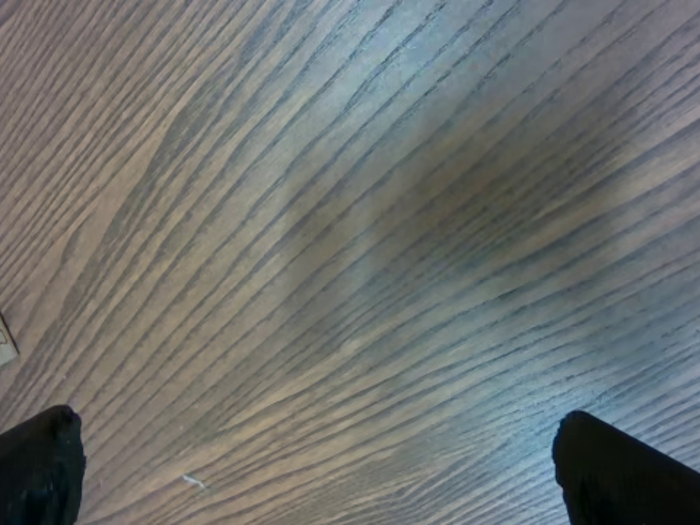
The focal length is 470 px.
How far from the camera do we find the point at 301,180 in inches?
7.39

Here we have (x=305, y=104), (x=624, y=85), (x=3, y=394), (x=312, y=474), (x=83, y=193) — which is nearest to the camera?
(x=624, y=85)

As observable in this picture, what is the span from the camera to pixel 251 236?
200 mm

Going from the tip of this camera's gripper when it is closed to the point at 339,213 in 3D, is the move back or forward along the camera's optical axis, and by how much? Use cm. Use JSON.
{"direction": "forward", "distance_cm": 9.4}

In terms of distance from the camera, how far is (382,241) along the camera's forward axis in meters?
0.19

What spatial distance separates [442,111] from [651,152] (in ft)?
0.23

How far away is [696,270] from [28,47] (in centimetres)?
27.7

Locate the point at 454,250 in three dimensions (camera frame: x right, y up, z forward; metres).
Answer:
(0.040, 0.005, 0.183)

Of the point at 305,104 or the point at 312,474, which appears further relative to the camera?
the point at 312,474

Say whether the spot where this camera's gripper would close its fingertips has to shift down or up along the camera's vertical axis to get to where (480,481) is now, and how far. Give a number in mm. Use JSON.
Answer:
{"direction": "down", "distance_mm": 63}

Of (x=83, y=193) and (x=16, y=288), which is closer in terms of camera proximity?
(x=83, y=193)

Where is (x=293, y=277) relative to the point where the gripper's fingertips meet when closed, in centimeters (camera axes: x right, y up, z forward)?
(-2.0, 2.8, 10.7)

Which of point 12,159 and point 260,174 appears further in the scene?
point 12,159

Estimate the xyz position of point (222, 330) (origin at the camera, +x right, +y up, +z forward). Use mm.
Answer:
(-60, -32, 218)

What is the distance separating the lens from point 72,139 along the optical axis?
0.20 meters

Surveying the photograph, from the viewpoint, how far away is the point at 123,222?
0.696ft

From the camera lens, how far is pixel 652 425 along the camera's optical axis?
188mm

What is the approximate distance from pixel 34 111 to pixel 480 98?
0.629ft

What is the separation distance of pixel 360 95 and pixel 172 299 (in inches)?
4.97

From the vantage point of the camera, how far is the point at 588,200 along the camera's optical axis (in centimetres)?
16.8

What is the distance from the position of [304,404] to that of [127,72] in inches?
6.46

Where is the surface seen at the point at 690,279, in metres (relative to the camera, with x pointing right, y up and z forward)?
(0.119, -0.006, 0.169)

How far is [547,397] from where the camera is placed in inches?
7.63

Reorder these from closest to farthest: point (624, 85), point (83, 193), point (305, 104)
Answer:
point (624, 85), point (305, 104), point (83, 193)

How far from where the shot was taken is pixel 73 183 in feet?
0.69

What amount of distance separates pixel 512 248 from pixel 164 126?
5.83 inches

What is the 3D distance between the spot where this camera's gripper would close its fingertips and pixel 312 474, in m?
0.16
